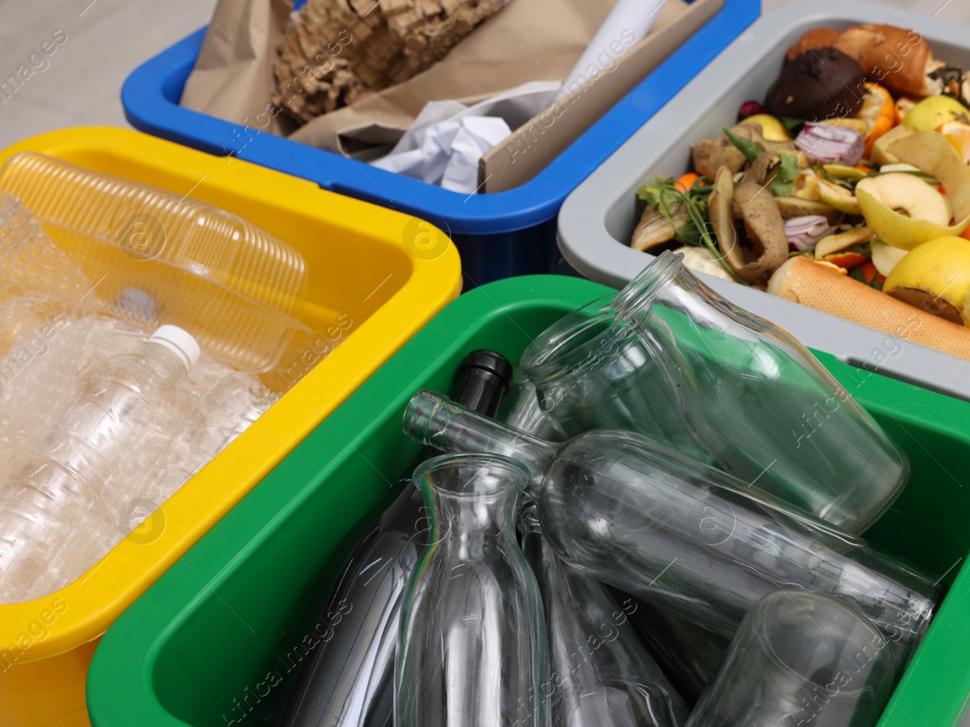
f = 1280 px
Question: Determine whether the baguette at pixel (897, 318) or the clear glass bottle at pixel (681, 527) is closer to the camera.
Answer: The clear glass bottle, by the look of it.

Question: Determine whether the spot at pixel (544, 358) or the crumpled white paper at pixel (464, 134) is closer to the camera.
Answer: The spot at pixel (544, 358), by the look of it.

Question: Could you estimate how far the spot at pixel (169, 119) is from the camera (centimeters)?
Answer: I'd estimate 96.6cm.

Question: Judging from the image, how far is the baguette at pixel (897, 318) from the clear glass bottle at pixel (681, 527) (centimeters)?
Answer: 26.4cm or so.

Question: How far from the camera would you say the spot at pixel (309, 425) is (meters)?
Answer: Somewhere near 0.705m.

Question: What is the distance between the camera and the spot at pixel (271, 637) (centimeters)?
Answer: Looks like 68.9cm.

